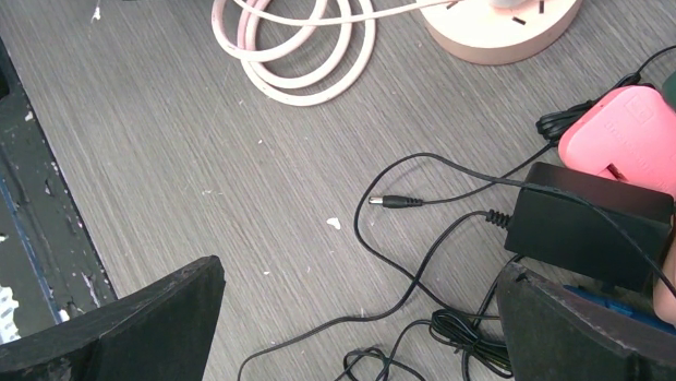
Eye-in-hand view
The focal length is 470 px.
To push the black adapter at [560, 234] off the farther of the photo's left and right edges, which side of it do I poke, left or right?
Right.
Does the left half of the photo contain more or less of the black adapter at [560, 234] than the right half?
Less.
